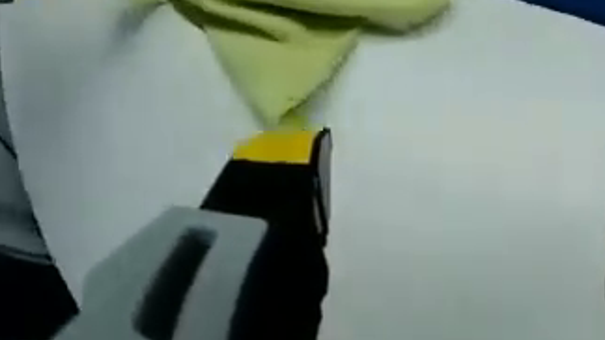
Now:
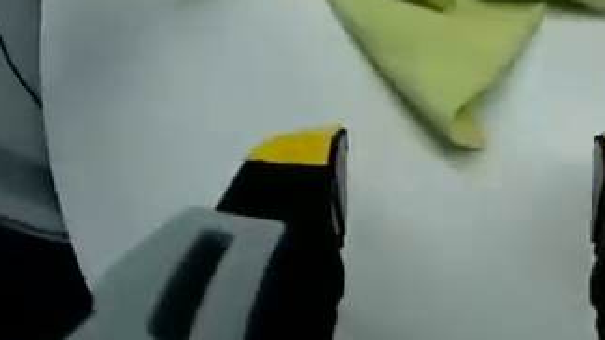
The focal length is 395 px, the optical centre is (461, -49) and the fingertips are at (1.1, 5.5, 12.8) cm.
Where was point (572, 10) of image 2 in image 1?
[380, 33]
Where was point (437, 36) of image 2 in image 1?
[276, 62]
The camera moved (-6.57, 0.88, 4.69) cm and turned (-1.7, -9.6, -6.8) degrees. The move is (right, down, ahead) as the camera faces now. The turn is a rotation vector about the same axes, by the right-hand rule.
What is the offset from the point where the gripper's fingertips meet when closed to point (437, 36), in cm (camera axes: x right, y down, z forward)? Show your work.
Match in image 1: (276, 62)
Lens distortion: too large to triangulate
Estimated depth ≈ 17.2 cm
Right of the camera = (x − centre x) × depth ÷ focal length = (437 − 461) × 17.2 ÷ 395 = -1.0 cm
Down from the camera = (y − centre y) × depth ÷ focal length = (36 − (-49)) × 17.2 ÷ 395 = 3.7 cm
From the fingertips = (right, down, depth) − fingertips = (-1.0, 3.7, 17.2) − (1.1, 5.5, 12.8) = (-2.1, -1.8, 4.4) cm
If I closed now, would that point be between the fingertips? no
